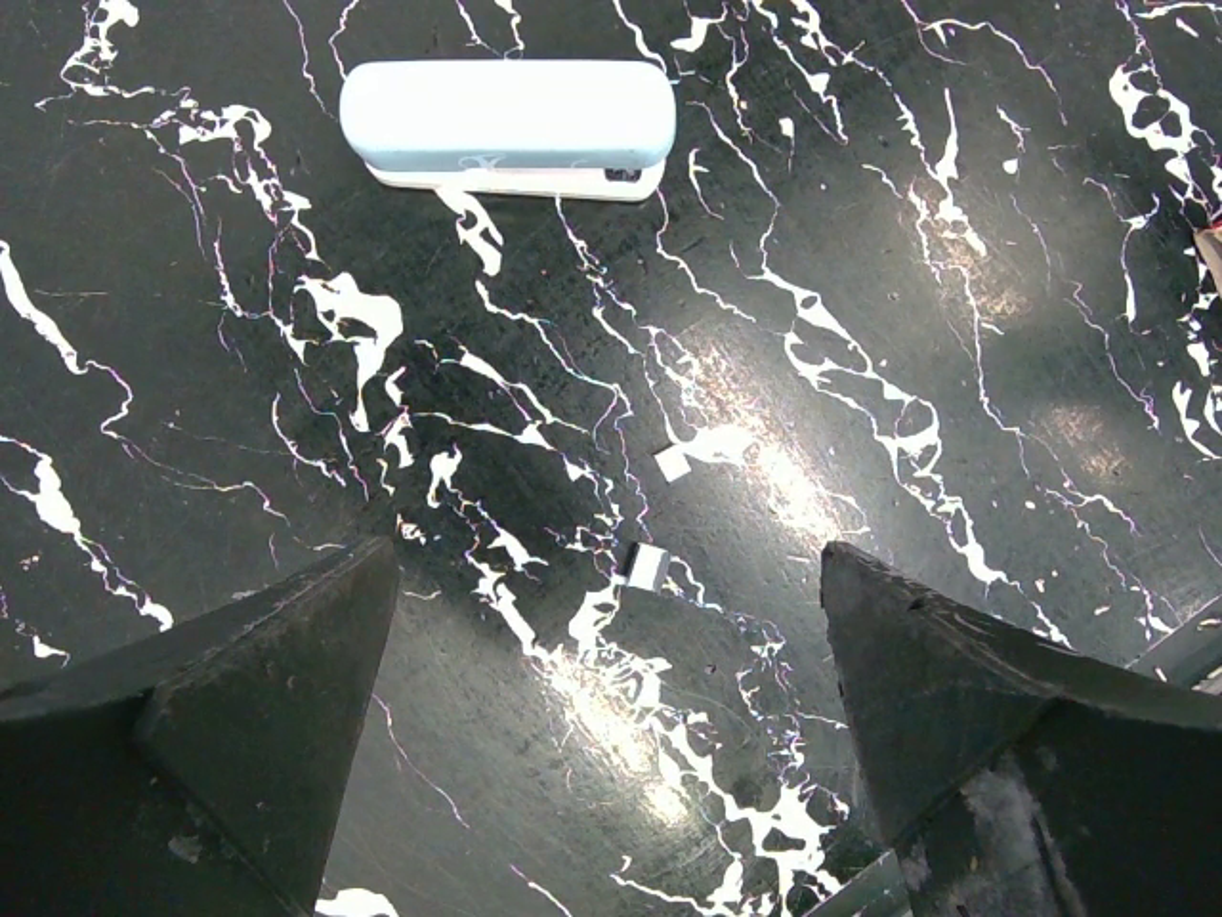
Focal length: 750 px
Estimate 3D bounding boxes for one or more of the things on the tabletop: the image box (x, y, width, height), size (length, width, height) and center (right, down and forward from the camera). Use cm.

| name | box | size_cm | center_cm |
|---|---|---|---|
| light blue stapler | [340, 61, 336, 140] | [10.1, 2.9, 5.2] | [-3.3, -10.7, 24.6] |

